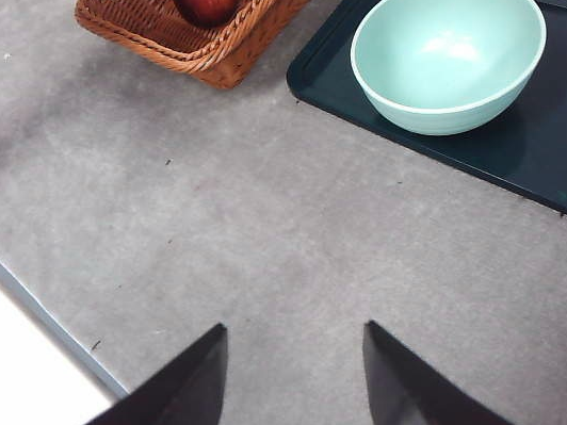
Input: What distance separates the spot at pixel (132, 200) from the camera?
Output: 40.9 cm
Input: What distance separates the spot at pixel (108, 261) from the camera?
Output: 38.7 cm
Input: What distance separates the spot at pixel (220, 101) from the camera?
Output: 43.3 cm
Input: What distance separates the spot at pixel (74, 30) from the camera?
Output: 55.2 cm
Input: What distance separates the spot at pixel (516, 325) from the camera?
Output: 27.7 cm
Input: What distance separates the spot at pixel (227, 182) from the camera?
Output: 38.8 cm
